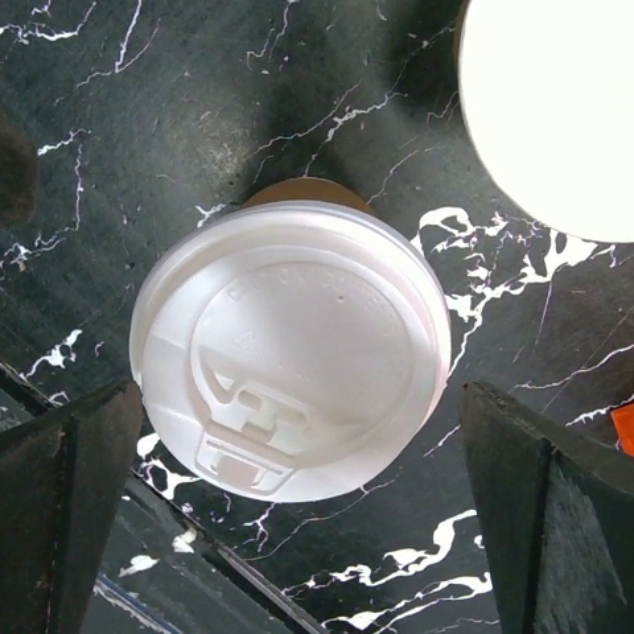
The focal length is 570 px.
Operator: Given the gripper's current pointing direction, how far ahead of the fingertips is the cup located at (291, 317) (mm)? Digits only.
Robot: 12
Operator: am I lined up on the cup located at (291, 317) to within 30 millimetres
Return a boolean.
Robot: True
